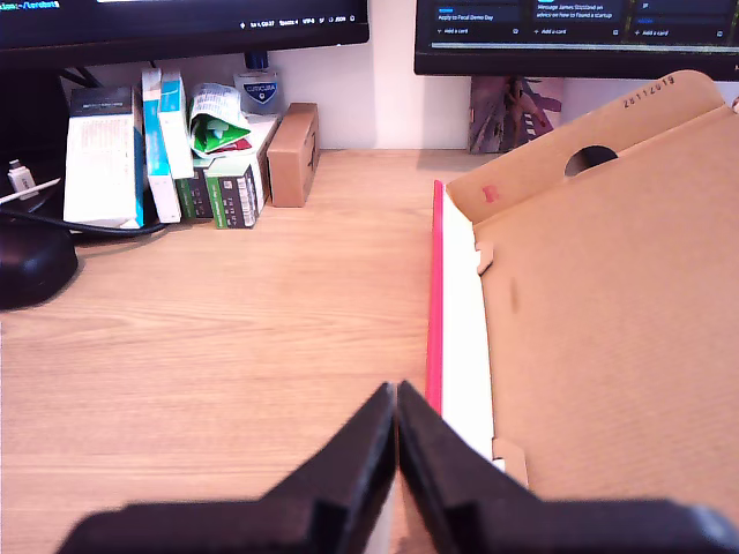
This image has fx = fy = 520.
The estimated depth of the surface at (98, 204) from the camera is 412mm.
A string stretched from the surface at (98, 204) to the surface at (650, 17) would measure 459mm.
Going straight from the surface at (417, 321) to the surface at (457, 229) covers 80mm.
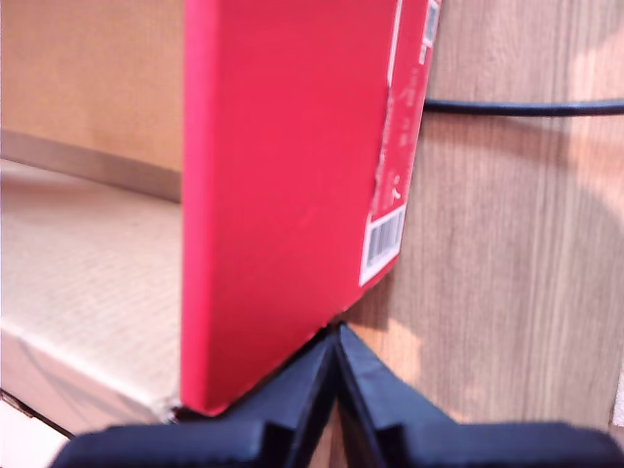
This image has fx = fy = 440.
The estimated depth of the surface at (492, 56) from the camera is 148mm.
A string stretched from the surface at (138, 113) to the surface at (436, 279) would measure 164mm.
Going straight from the surface at (211, 256) to the surface at (370, 419) covers 41mm.
